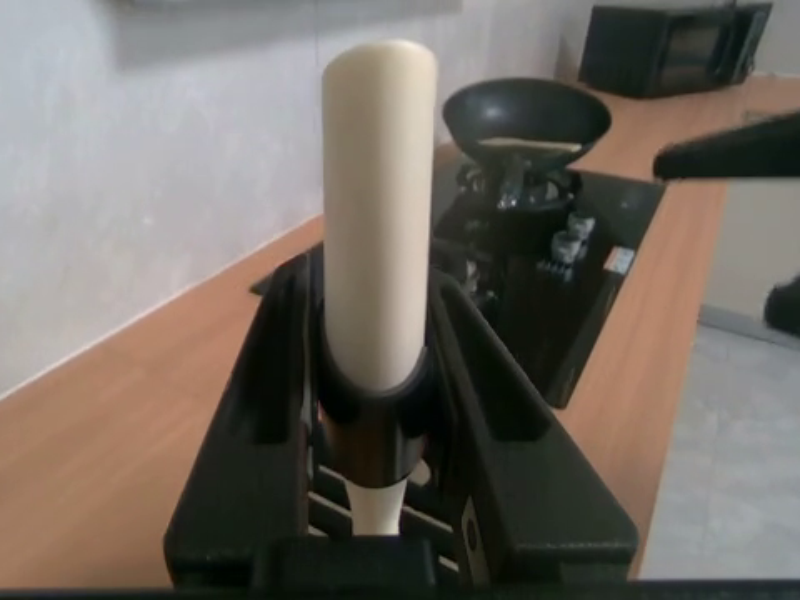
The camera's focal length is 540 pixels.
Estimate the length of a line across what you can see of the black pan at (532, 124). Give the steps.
Real size: about 26.5 cm
Opposite edges: (445, 124), (610, 124)
Apparent size = 610 - 445 = 165 px
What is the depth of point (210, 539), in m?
0.067
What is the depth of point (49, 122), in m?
0.530
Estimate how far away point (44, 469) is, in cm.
50.4
